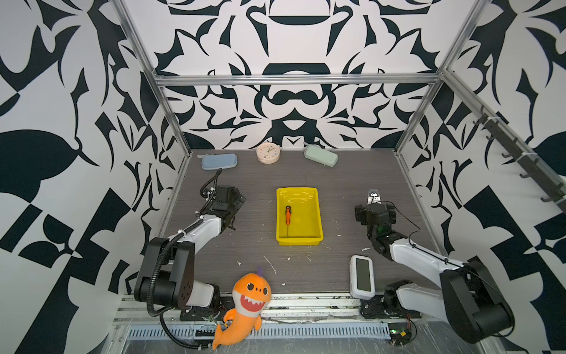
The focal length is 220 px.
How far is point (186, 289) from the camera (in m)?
0.47
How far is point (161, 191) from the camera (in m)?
1.05
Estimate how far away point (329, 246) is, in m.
0.89
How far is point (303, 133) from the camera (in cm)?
119.1
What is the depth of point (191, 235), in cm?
51.8
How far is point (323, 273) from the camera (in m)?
0.82
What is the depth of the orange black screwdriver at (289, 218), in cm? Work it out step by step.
Physical size ≈ 11.1 cm
Edges: (289, 205), (289, 232)
Size in pixels = 232 − 205 = 27 px
Distance = focal length × physical size / size in pixels = 220 × 11.1 / 27 = 90.4 cm
